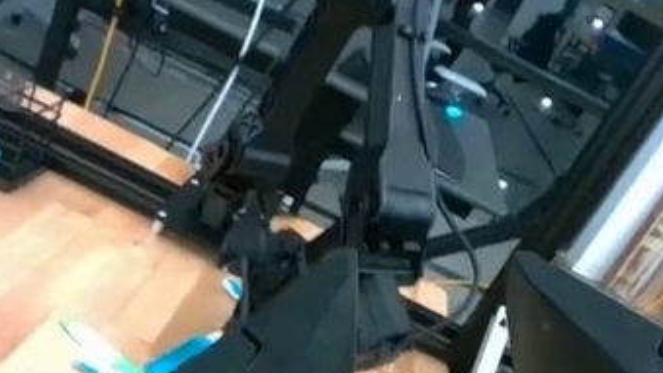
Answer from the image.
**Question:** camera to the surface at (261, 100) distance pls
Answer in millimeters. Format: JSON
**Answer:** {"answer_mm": 735}

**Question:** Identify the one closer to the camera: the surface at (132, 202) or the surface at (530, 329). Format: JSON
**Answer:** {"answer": "surface at (530, 329)"}

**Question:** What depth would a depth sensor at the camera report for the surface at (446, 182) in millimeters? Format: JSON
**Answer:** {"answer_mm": 1189}

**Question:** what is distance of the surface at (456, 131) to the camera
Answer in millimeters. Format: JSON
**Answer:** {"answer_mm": 1500}

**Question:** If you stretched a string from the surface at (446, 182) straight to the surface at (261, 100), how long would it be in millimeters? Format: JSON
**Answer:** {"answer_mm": 552}

